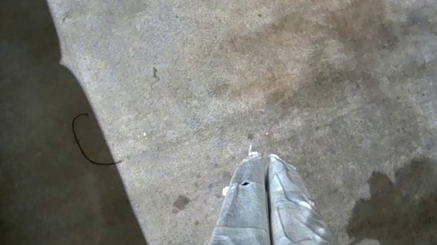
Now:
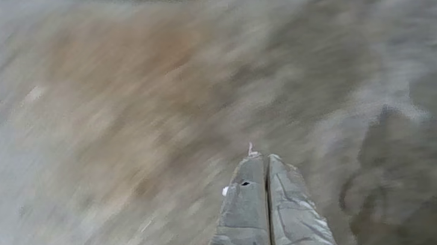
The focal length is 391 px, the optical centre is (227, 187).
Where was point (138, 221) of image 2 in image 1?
[259, 127]
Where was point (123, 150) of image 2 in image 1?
[270, 53]
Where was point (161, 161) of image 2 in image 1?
[303, 77]
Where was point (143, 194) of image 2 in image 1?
[274, 102]
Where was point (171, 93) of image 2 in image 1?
[338, 17]
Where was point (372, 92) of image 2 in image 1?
out of view
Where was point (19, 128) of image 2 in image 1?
out of view
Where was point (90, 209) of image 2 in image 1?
[217, 99]
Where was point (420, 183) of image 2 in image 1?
out of view
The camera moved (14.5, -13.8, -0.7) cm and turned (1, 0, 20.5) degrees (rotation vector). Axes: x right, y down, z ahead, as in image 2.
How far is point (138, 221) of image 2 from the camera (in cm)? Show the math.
In image 1: (259, 127)
Lens distortion: small
With the camera's turn undone = (259, 127) rotated by (-1, 0, -20.5) degrees = (237, 126)
Shift in x = 237 − 138 = 99 px
Pixels from centre = 237 − 227 = 10 px
Depth = (focal length × move right − pixels from centre × move ahead) / shift = (391 × 14.5 − 10 × (-0.7)) / 99 = (5669.5 − (-7)) / 99 = 5676.5 / 99 = 57.3 cm
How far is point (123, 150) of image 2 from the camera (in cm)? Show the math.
In image 1: (270, 53)
Lens distortion: small
With the camera's turn undone = (270, 53) rotated by (-1, 0, -20.5) degrees = (222, 54)
Shift in x = 222 − 123 = 99 px
Pixels from centre = 222 − 227 = -5 px
Depth = (focal length × move right − pixels from centre × move ahead) / shift = (391 × 14.5 − (-5) × (-0.7)) / 99 = (5669.5 − 3.5) / 99 = 5666 / 99 = 57.2 cm
